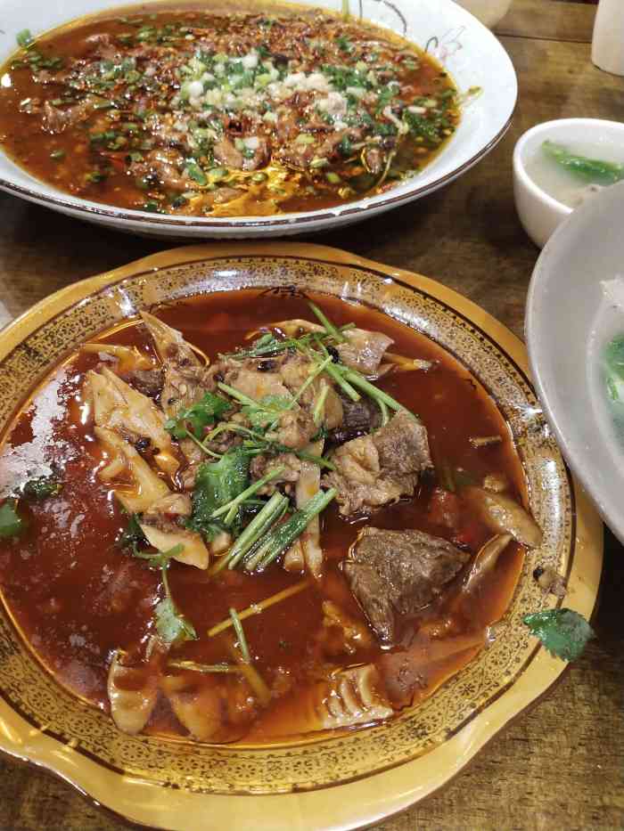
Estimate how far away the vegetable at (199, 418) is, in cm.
31.8
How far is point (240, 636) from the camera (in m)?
0.277
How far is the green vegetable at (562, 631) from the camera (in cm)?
27.3
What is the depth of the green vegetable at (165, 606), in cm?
28.7
